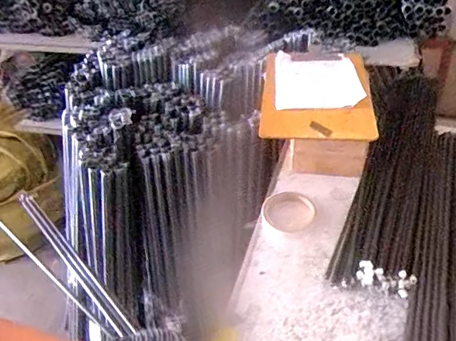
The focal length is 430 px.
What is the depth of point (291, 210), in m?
0.72
